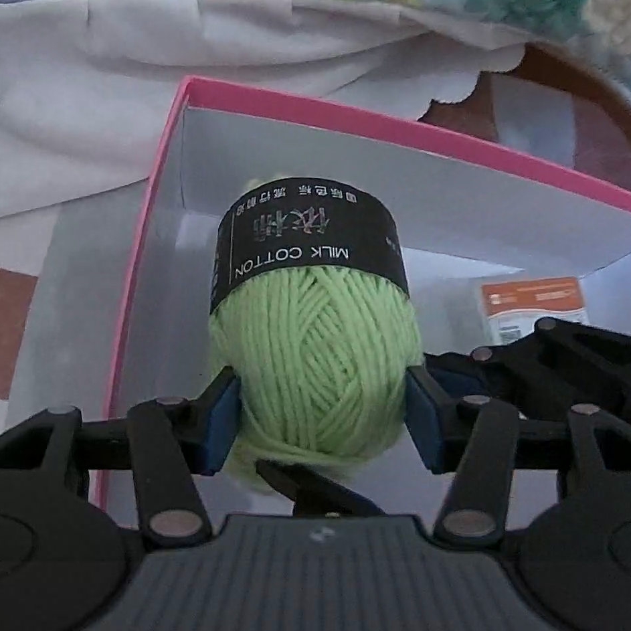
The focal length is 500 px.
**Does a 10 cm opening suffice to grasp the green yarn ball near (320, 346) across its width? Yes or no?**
Yes

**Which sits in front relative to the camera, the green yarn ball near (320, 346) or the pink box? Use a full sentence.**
Of the green yarn ball near (320, 346) and the pink box, the lower depth value goes to the green yarn ball.

